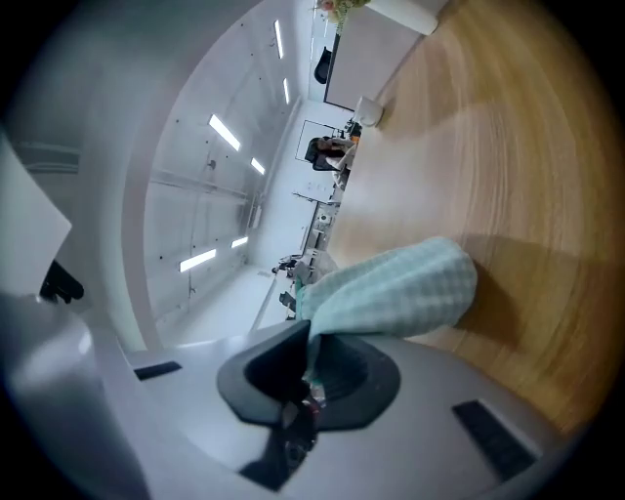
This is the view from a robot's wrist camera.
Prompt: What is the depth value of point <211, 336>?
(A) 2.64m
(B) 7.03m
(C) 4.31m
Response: (A)

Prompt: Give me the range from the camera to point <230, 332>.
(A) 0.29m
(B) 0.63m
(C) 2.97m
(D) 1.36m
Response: (C)

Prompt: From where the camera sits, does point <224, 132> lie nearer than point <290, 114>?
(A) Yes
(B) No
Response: (A)

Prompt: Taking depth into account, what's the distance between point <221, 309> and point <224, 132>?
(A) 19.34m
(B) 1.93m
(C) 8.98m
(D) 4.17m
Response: (D)

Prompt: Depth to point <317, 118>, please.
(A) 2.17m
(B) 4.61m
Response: (B)

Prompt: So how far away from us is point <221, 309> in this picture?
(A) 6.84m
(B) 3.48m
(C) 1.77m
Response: (B)

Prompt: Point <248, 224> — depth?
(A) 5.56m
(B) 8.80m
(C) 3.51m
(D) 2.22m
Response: (A)

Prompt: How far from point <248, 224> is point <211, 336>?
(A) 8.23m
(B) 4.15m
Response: (B)

